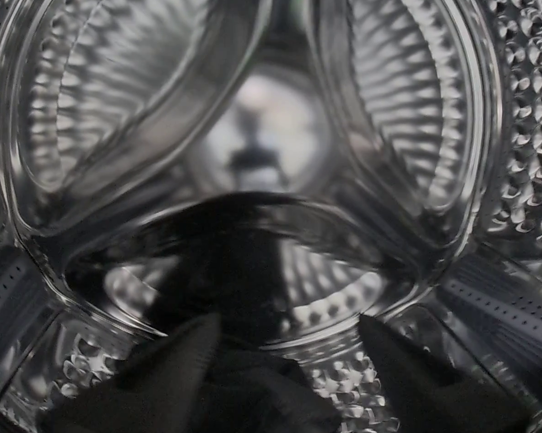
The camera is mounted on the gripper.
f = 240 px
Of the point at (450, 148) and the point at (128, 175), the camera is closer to the point at (128, 175).
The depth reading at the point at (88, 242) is 18 cm.
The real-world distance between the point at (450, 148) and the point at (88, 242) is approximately 35 cm.
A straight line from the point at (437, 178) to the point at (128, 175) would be 28 cm long.
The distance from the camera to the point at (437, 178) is 21 cm.
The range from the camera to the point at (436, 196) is 22 cm.
